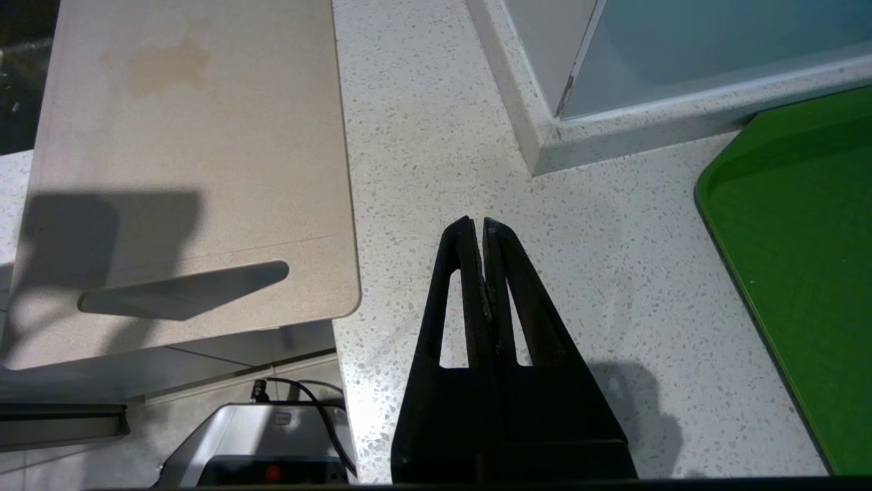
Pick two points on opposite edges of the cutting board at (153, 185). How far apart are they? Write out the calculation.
Real size: about 27.4 cm
Edges: (28, 185), (349, 185)
Apparent size = 349 - 28 = 321 px
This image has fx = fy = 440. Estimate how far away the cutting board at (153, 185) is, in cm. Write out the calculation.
Distance = focal length * real size / apparent size = 440 * 27.4 / 321 = 37.6 cm
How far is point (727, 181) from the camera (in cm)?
37.4
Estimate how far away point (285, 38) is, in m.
0.423
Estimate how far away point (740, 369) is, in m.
0.322
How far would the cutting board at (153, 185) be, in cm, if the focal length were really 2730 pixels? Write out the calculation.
Distance = focal length * real size / apparent size = 2730 * 27.4 / 321 = 233.0 cm
